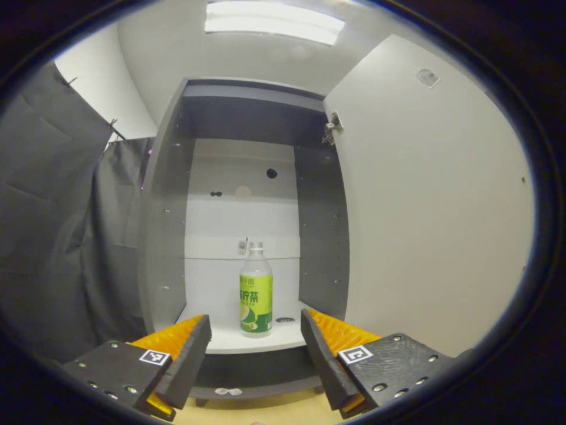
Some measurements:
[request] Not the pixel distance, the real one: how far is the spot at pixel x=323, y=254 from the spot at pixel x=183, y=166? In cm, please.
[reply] 44 centimetres
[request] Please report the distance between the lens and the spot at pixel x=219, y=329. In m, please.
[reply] 0.32 metres
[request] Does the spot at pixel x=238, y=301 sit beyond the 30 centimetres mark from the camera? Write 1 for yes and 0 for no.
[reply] 1
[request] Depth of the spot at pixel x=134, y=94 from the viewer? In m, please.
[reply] 1.29 metres
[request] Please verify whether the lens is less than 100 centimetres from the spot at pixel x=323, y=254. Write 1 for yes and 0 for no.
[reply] 1
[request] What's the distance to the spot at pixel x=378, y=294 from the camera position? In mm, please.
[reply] 254 millimetres
